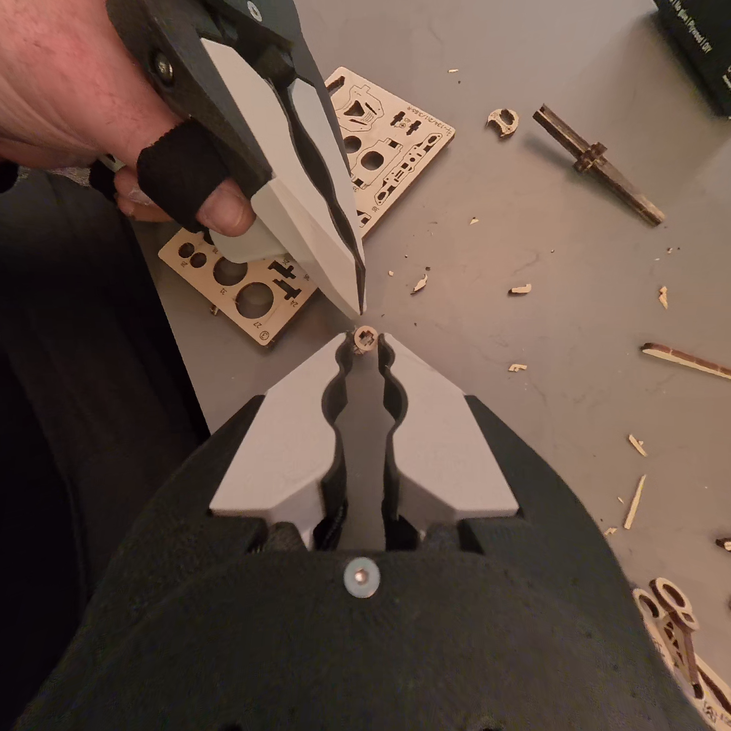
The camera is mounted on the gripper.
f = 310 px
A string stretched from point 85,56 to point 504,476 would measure 7 inches.
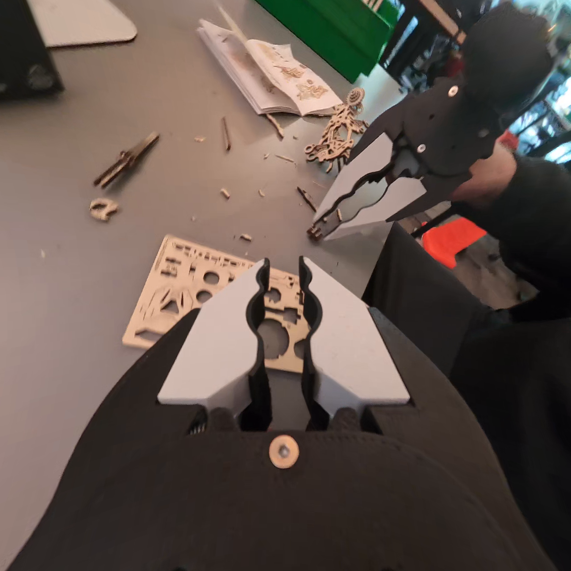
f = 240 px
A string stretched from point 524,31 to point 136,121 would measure 11 inches.
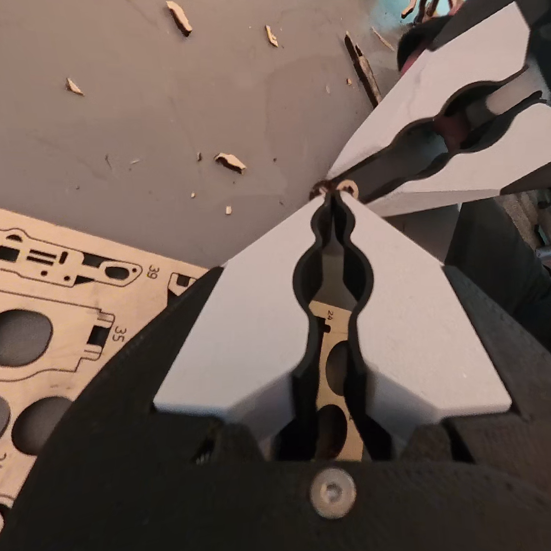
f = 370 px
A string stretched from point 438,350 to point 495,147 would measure 4 inches.
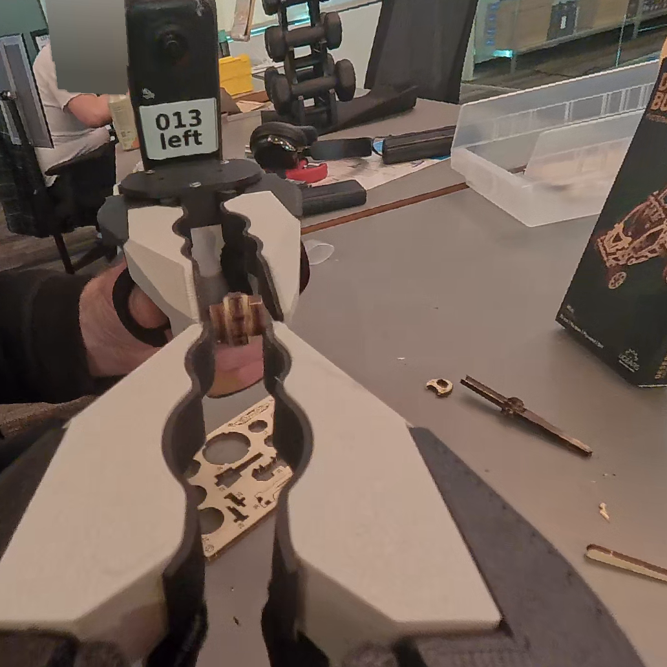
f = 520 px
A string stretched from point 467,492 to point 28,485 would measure 3 inches.
